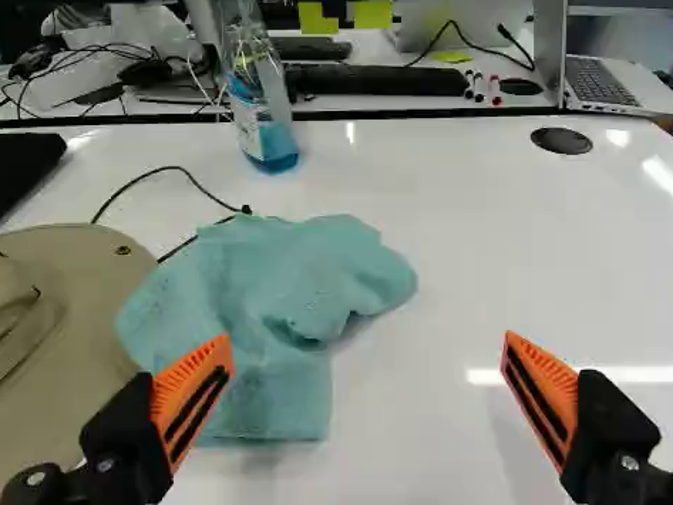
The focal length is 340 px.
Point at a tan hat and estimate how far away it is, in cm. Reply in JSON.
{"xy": [67, 319], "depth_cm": 26.5}
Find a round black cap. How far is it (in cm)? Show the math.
Position in the image: (562, 142)
Edge pixels: (530, 137), (593, 143)
Size in the image = sqrt((593 - 530)^2 + (143 - 137)^2) = 63 px
Real size ≈ 9.3 cm
Distance from the camera = focal length * real size / size in the image = 340 * 9.3 / 63 = 50.2 cm
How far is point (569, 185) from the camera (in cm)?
44.1
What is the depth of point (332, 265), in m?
0.28
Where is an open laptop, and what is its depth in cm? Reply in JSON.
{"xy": [601, 83], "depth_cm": 65.6}
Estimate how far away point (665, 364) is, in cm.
26.1
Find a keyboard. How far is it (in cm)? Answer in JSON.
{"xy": [379, 80], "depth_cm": 63.8}
